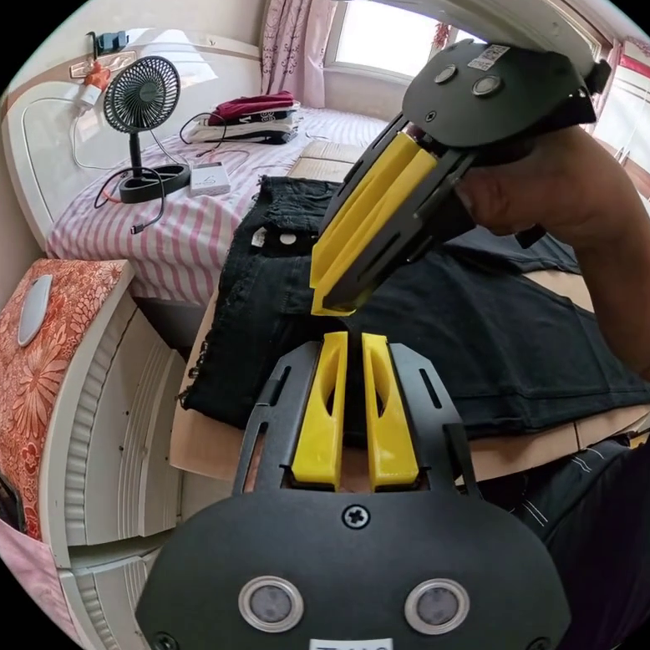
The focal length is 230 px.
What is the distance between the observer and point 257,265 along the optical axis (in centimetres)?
31.4

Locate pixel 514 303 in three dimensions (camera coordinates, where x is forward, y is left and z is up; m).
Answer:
(0.365, -0.367, 0.046)

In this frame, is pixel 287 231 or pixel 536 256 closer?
pixel 287 231

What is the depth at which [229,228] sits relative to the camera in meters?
0.458

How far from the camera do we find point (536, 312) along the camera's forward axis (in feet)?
1.196

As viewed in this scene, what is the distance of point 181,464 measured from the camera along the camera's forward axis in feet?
0.658

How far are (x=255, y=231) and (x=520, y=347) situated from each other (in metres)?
0.494

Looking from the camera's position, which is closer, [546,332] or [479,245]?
[546,332]

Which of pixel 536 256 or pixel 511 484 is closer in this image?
pixel 511 484

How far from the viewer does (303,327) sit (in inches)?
10.74

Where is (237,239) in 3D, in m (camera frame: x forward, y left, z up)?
(0.369, 0.148, 0.143)

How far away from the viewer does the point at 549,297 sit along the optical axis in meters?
0.397

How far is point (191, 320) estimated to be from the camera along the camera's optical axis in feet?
2.512

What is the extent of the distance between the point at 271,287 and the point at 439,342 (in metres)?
0.236

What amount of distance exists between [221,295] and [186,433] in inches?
6.91

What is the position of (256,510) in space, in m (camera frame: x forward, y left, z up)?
(0.046, 0.018, -0.045)

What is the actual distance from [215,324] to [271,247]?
0.513 feet

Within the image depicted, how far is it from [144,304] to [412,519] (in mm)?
803

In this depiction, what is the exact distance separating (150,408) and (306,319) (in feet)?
2.117

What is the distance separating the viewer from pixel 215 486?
71.3 centimetres

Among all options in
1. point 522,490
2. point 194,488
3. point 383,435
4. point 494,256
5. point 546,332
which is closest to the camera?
point 383,435

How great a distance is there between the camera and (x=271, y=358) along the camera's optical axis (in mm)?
248

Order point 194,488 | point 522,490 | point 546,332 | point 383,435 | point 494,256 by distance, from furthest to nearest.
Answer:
point 194,488 > point 494,256 > point 546,332 > point 522,490 > point 383,435
